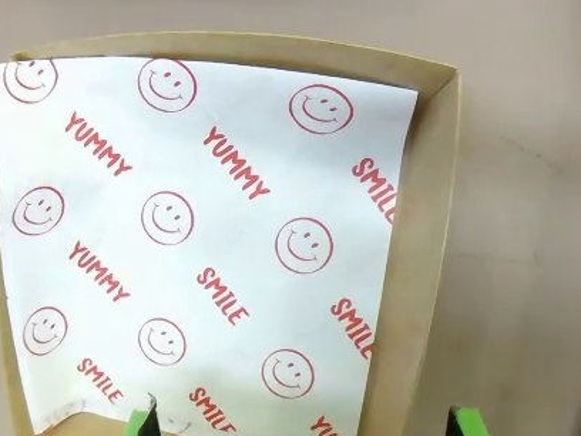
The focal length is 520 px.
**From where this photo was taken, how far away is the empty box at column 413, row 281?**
Roughly 0.146 metres.

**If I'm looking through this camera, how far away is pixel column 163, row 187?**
It's 0.157 metres away.

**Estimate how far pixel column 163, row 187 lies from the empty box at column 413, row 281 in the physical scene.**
I get 0.081 metres.

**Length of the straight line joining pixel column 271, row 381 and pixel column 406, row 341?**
It's about 0.051 metres.

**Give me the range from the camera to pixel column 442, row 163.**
It's 0.136 metres away.

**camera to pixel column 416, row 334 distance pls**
Its depth is about 0.143 metres.

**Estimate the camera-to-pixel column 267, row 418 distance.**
0.171 metres, roughly.

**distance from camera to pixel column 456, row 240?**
Looks like 0.154 metres.

